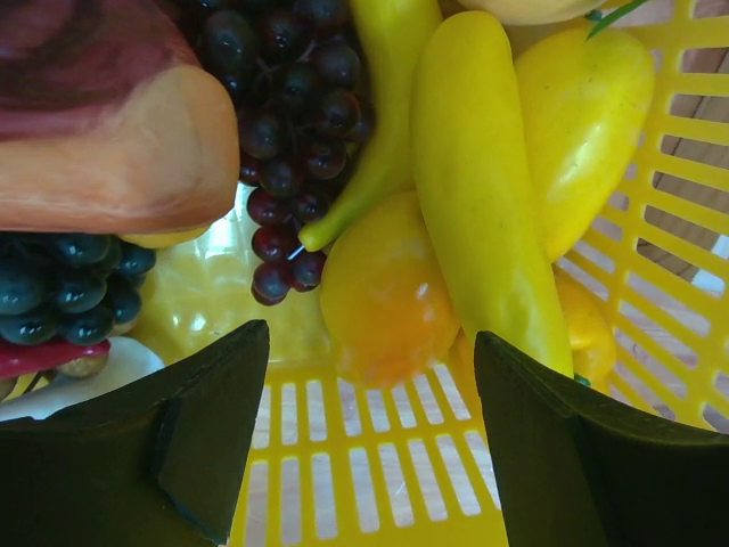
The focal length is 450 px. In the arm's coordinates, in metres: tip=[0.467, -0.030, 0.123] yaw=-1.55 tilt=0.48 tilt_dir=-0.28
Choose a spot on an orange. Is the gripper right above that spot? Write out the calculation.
Orange: pixel (382, 291)
Where the gripper would land: (358, 289)
Error right in the image ≈ 0.009 m
Error up in the image ≈ 0.001 m
Image right, in the arm's axes = (cos(yaw), sin(yaw)) = (cos(-1.55), sin(-1.55)) = (0.021, -1.000)
Image up, in the arm's axes = (-sin(yaw), cos(yaw)) = (1.000, 0.021)
Move = error right × image right + error up × image up = 0.009 × (0.021, -1.000) + 0.001 × (1.000, 0.021) = (0.001, -0.009) m
Target = tip + move = (0.467, -0.030) + (0.001, -0.009) = (0.468, -0.039) m
Distance to move = √(0.001² + (-0.009)²) = 0.009 m
Lined up (within 0.02 m)? 0.009 < 0.02, so yes
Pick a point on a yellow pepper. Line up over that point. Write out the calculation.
Yellow pepper: pixel (587, 125)
Where the gripper would land: (358, 289)
Error right in the image ≈ 0.077 m
Error up in the image ≈ 0.064 m
Image right, in the arm's axes = (cos(yaw), sin(yaw)) = (cos(-1.55), sin(-1.55)) = (0.021, -1.000)
Image up, in the arm's axes = (-sin(yaw), cos(yaw)) = (1.000, 0.021)
Move = error right × image right + error up × image up = 0.077 × (0.021, -1.000) + 0.064 × (1.000, 0.021) = (0.066, -0.076) m
Target = tip + move = (0.467, -0.030) + (0.066, -0.076) = (0.533, -0.106) m
Distance to move = √(0.066² + (-0.076)²) = 0.101 m
Already lined up (within 0.02 m)? 0.101 ≥ 0.02, so no
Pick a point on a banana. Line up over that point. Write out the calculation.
Banana: pixel (484, 194)
Where the gripper would land: (358, 289)
Error right in the image ≈ 0.036 m
Error up in the image ≈ 0.045 m
Image right, in the arm's axes = (cos(yaw), sin(yaw)) = (cos(-1.55), sin(-1.55)) = (0.021, -1.000)
Image up, in the arm's axes = (-sin(yaw), cos(yaw)) = (1.000, 0.021)
Move = error right × image right + error up × image up = 0.036 × (0.021, -1.000) + 0.045 × (1.000, 0.021) = (0.046, -0.035) m
Target = tip + move = (0.467, -0.030) + (0.046, -0.035) = (0.513, -0.065) m
Distance to move = √(0.046² + (-0.035)²) = 0.058 m
Already lined up (within 0.02 m)? 0.058 ≥ 0.02, so no
